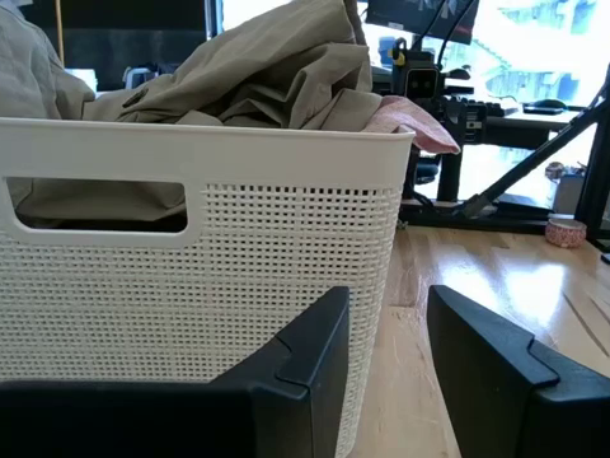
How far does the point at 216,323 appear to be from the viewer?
0.217 meters

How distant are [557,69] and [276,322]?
11.575ft

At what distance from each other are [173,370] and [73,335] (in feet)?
0.178

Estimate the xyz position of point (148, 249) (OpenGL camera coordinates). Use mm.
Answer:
(-74, -10, -201)

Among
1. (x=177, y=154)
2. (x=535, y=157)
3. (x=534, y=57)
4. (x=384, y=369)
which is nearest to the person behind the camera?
(x=177, y=154)

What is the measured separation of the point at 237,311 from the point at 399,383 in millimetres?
252

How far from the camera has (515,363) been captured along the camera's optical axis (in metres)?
0.060

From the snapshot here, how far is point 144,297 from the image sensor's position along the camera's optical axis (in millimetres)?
213

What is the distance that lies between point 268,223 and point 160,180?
1.95 inches

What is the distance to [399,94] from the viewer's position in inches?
22.18

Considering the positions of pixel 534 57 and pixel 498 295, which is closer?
pixel 498 295

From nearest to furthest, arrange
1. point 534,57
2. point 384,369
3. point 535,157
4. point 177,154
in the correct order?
point 177,154 < point 384,369 < point 535,157 < point 534,57

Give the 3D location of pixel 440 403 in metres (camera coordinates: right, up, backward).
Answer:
(0.126, -0.163, -0.371)

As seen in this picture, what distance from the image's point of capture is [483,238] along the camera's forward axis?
0.819 m

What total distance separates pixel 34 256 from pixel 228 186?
0.335ft

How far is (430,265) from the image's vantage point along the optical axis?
689mm

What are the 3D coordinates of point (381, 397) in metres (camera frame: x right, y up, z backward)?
(0.073, -0.159, -0.380)

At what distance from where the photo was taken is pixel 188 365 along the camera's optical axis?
228mm

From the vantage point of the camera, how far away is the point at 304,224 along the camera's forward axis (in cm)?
19.3

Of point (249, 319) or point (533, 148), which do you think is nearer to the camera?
point (249, 319)

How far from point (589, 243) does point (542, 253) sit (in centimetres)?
14.7

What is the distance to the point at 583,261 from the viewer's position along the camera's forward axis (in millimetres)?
701

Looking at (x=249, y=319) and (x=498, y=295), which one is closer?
(x=249, y=319)
